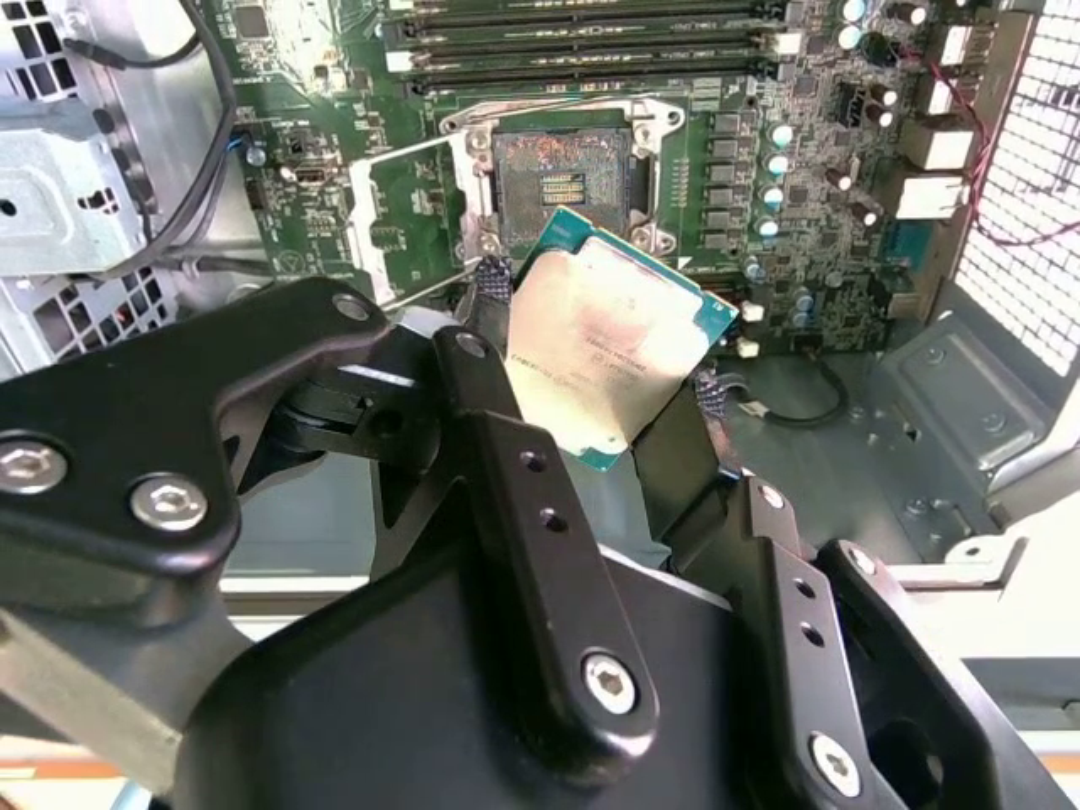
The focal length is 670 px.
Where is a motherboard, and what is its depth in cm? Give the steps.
Position in the image: (755, 142)
Edge pixels: (245, 178), (962, 178)
Apparent size = 962 − 245 = 717 px
Physical size ≈ 30.2 cm
Depth = focal length × physical size / apparent size = 670 × 30.2 / 717 = 28.2 cm
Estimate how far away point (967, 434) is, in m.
0.24
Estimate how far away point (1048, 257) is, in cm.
22.4
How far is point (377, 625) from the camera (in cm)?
6.4
